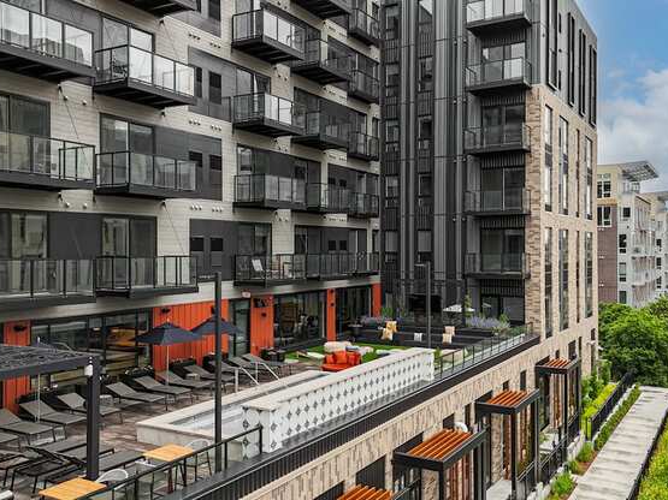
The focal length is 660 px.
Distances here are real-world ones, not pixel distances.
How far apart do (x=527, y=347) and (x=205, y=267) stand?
1364 centimetres

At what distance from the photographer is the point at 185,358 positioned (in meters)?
21.7

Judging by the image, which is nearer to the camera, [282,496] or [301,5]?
[282,496]

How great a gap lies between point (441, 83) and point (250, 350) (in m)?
16.7

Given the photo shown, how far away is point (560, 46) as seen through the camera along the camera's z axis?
33521 millimetres

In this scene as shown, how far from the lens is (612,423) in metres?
30.9

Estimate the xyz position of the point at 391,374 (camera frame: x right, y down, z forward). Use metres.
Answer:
(1.42, 3.06, 16.15)

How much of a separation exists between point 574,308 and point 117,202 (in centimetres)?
2598

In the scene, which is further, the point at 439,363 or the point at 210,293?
the point at 210,293

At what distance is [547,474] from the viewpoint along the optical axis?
2270 cm

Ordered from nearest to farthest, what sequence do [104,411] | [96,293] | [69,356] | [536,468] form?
[69,356] < [104,411] < [96,293] < [536,468]

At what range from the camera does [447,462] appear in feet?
48.2

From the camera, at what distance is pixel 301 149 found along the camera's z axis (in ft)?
93.8

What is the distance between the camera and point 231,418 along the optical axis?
1462 cm

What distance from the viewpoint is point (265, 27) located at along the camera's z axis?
2438 cm

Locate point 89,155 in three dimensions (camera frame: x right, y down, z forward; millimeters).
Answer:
(-6675, -2581, 17960)

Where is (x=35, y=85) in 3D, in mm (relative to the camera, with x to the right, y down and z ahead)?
(-7693, -4234, 16945)

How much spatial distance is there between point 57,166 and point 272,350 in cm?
1078

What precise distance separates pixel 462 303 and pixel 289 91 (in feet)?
40.5

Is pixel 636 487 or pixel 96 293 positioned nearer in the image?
pixel 96 293

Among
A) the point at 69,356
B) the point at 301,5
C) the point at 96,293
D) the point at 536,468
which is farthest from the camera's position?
the point at 301,5

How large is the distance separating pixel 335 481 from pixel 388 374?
11.4 feet

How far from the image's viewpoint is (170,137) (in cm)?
2140
